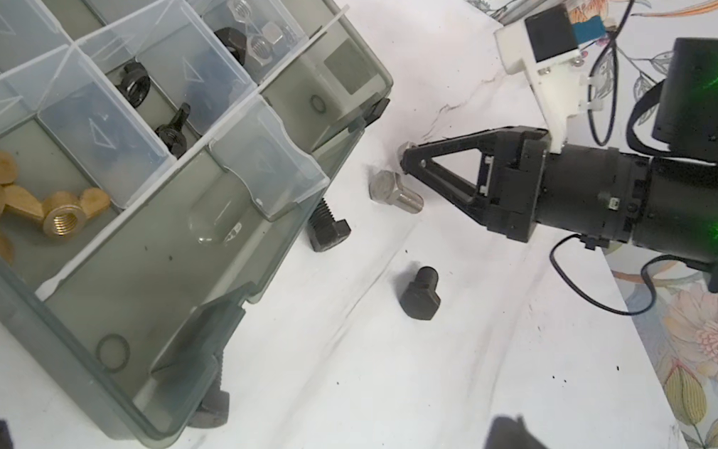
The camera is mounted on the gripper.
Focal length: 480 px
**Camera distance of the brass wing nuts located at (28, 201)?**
around 179 mm

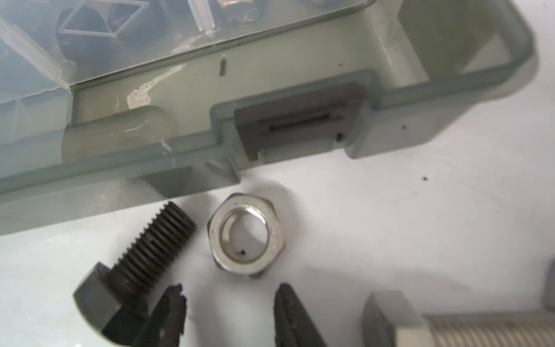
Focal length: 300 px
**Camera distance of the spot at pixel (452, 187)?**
around 114 mm

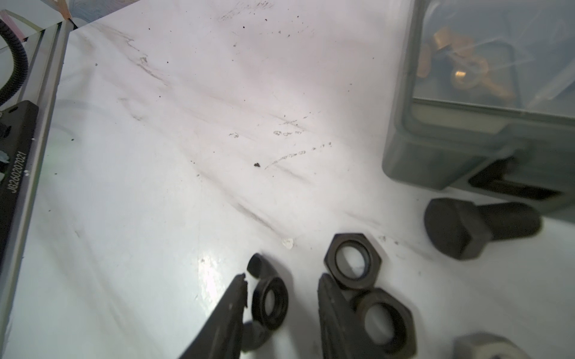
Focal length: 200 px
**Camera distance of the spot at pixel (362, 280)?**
around 89 mm

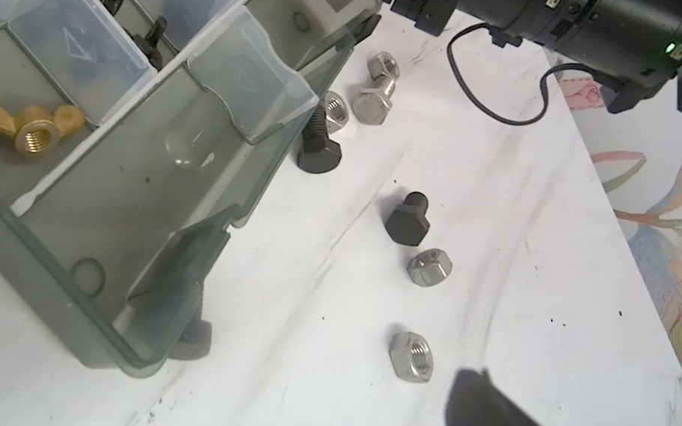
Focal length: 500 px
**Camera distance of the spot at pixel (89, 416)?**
around 189 mm

